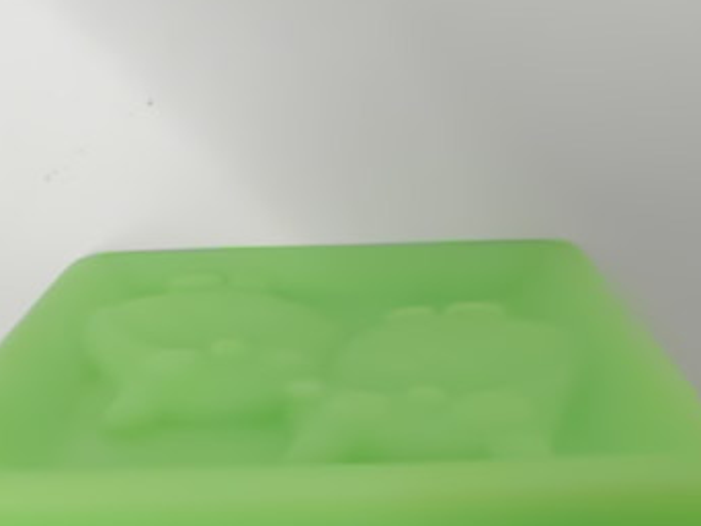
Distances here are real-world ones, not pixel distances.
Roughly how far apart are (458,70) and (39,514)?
2.41 inches

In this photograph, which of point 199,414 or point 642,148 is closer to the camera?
point 199,414

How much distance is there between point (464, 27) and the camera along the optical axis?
10.4cm

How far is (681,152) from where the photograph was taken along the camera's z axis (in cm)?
10.7

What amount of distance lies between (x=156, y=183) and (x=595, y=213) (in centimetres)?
4.6

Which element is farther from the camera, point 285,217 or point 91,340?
point 285,217

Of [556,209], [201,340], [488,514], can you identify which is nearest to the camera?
[488,514]

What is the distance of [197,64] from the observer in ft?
0.344

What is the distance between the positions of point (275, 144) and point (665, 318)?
0.046m

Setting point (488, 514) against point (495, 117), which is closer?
point (488, 514)

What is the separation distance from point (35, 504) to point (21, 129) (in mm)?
52

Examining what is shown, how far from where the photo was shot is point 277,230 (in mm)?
110

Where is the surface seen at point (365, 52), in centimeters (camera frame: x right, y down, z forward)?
(0.2, -2.1, 10.4)

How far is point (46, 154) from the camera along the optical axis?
10.8 centimetres

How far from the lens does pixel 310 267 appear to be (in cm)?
10.4

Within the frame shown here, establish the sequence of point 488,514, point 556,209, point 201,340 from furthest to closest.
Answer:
point 556,209 > point 201,340 > point 488,514

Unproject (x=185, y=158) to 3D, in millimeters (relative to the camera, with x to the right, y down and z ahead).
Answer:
(-17, -11, 108)

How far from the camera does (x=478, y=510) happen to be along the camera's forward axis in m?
0.066

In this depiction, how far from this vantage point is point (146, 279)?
0.335 ft

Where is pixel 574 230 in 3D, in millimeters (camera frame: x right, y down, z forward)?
(24, -3, 109)

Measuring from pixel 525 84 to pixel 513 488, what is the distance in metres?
0.051

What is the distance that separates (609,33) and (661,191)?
17 millimetres

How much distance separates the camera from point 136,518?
66mm
